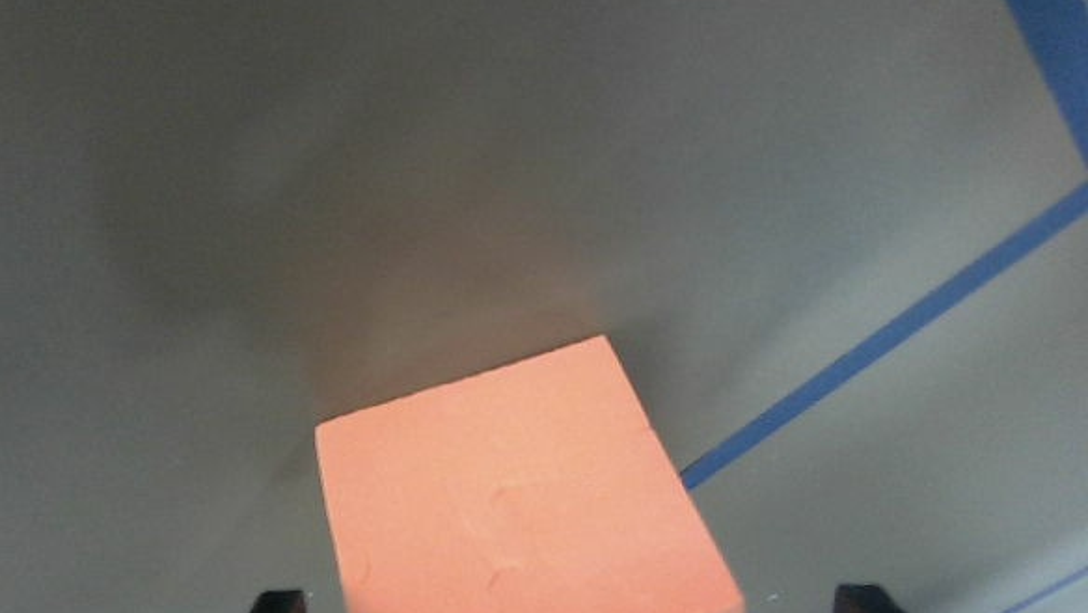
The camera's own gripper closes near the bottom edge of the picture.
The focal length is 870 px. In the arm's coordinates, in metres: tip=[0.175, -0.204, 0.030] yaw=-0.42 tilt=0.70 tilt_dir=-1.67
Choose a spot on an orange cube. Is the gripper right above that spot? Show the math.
Orange cube: pixel (548, 606)
Spot straight below the gripper: (569, 589)
Error right in the image ≈ -0.008 m
Error up in the image ≈ 0.017 m
Image right, in the arm's axes = (cos(yaw), sin(yaw)) = (cos(-0.42), sin(-0.42)) = (0.913, -0.408)
Image up, in the arm's axes = (-sin(yaw), cos(yaw)) = (0.408, 0.913)
Move = error right × image right + error up × image up = -0.008 × (0.913, -0.408) + 0.017 × (0.408, 0.913) = (0.000, 0.019) m
New position = tip + move = (0.175, -0.204) + (0.000, 0.019) = (0.175, -0.185) m
Distance to move = √(0.000² + 0.019²) = 0.019 m
Lined up (within 0.02 m)? 0.019 < 0.02, so yes
